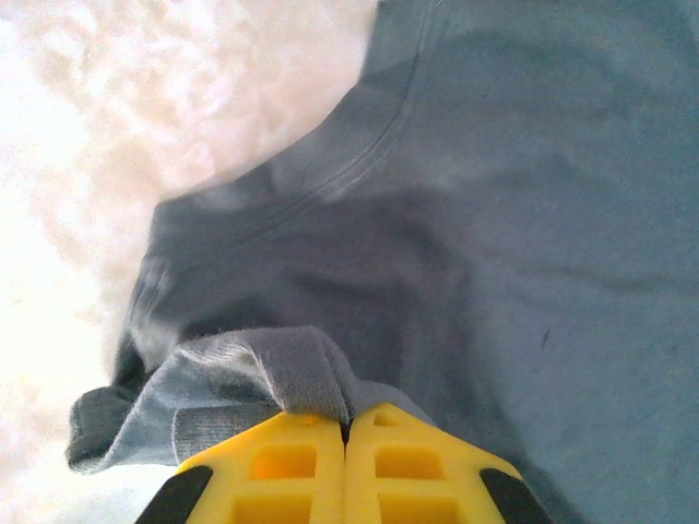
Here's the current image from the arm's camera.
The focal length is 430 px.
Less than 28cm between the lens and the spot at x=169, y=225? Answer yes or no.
Yes.
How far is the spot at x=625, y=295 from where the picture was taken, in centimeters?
25.3cm.
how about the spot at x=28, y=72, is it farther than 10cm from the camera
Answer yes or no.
Yes.
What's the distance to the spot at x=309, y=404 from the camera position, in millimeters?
84mm.
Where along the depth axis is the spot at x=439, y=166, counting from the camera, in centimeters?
22.4cm.
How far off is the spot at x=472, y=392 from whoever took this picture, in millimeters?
236mm.
